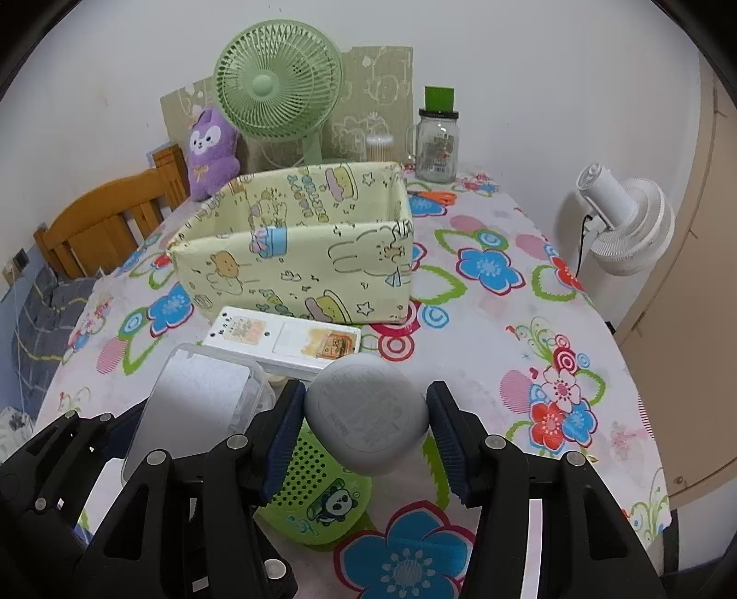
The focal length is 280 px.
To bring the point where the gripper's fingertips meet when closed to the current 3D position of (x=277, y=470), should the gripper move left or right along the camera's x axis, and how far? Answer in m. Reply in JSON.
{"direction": "left", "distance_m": 0.029}

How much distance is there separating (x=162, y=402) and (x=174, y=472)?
0.190 ft

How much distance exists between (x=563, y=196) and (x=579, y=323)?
602 millimetres

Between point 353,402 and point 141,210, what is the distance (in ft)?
2.827

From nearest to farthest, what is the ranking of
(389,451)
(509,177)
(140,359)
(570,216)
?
(389,451) < (140,359) < (509,177) < (570,216)

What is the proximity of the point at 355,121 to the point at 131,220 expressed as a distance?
72.5 centimetres

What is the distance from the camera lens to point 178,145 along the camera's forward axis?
19.66 inches

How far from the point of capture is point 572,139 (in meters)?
0.477

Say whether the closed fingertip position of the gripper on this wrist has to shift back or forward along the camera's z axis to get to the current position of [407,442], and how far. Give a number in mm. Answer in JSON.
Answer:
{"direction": "back", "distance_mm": 30}

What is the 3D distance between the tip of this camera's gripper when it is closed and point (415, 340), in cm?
11.2

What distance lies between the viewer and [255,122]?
0.342m

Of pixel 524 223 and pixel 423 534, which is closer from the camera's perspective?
pixel 423 534

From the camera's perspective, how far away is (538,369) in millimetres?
203

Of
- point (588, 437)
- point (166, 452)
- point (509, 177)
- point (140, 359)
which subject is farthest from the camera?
point (509, 177)

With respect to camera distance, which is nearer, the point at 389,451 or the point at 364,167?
the point at 389,451

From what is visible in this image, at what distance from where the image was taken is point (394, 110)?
491 millimetres

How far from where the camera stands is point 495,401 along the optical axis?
0.190 meters

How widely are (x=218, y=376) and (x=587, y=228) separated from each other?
758 millimetres

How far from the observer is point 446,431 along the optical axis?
0.088 m

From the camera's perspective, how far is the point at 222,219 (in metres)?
0.263

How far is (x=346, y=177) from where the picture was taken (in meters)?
0.287

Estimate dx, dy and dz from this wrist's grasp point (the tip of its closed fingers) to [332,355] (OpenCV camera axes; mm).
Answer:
(-25, -8, 70)

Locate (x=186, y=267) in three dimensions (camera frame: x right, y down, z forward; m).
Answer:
(-0.144, -0.039, 0.192)

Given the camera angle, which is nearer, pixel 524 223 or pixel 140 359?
pixel 140 359

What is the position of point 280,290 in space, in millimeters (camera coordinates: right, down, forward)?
(-67, -19, 213)

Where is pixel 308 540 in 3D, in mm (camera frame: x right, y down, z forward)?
(-34, 133, 126)

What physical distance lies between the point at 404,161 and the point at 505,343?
1.689 feet
